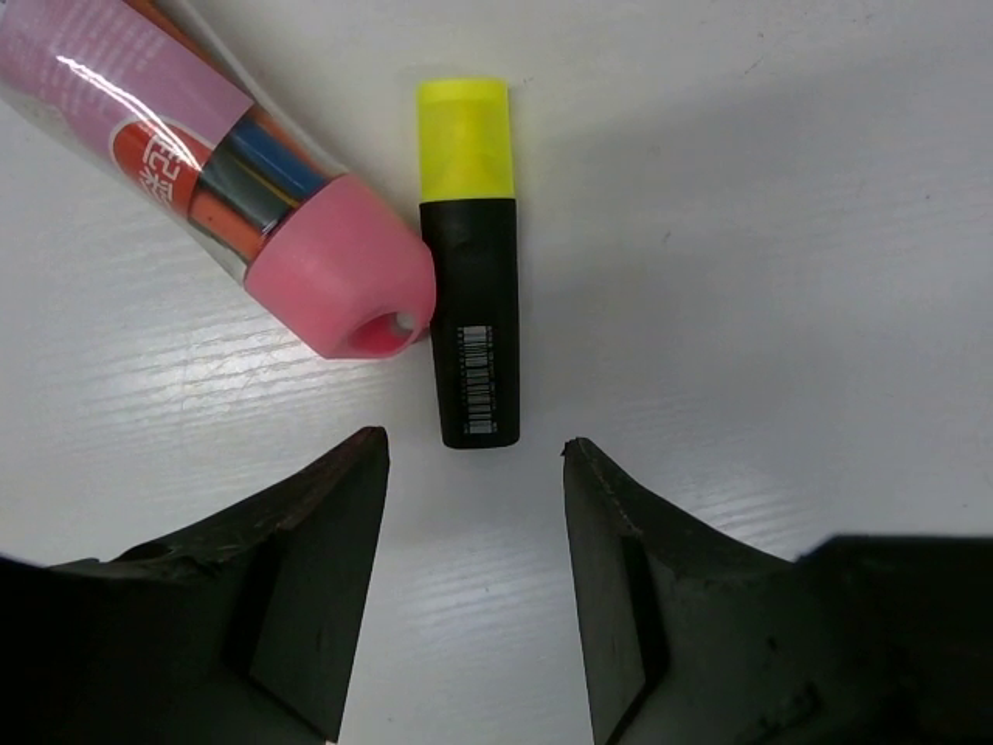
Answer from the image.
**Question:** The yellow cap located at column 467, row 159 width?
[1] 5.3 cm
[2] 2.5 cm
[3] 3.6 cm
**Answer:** 2

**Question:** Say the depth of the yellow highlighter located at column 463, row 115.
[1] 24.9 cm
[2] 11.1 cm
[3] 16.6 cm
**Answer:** 3

